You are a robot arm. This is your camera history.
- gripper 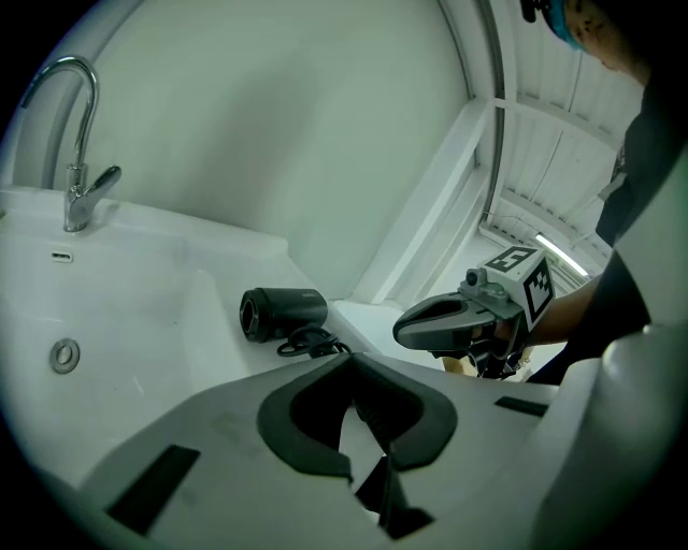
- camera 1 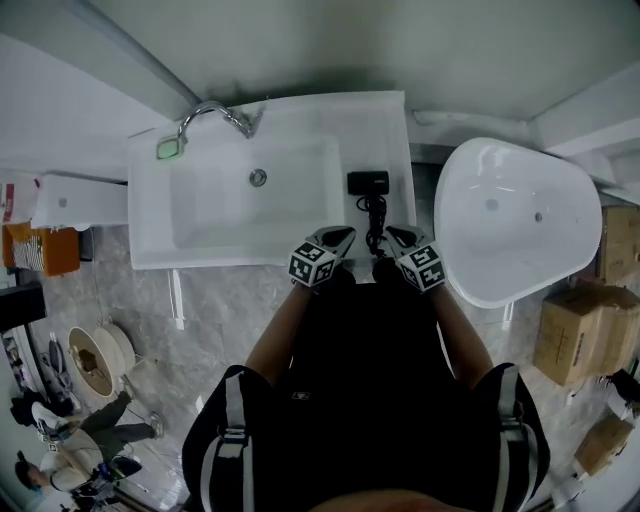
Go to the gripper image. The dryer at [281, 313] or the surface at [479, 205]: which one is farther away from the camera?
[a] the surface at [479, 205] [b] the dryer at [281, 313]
a
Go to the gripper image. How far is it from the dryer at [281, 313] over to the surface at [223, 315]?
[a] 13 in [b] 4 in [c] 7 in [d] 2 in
b
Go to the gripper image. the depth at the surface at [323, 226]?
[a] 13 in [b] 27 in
b
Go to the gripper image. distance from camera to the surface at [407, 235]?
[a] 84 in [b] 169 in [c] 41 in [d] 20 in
c
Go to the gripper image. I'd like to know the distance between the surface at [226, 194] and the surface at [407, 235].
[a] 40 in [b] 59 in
a
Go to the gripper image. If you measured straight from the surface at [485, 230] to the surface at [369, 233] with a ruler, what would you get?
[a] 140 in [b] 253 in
a
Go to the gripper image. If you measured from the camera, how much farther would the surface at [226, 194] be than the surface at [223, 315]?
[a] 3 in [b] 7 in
b
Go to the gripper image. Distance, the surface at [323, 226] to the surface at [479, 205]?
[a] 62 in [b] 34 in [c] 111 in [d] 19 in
c
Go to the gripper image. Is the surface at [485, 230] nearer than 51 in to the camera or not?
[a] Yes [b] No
b
